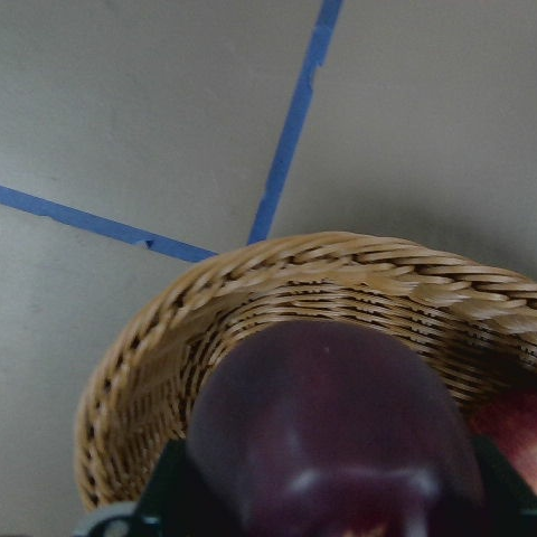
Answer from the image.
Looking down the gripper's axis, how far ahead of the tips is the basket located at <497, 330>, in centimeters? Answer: 13.2 centimeters along the approach axis.
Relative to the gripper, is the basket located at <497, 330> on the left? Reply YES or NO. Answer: NO
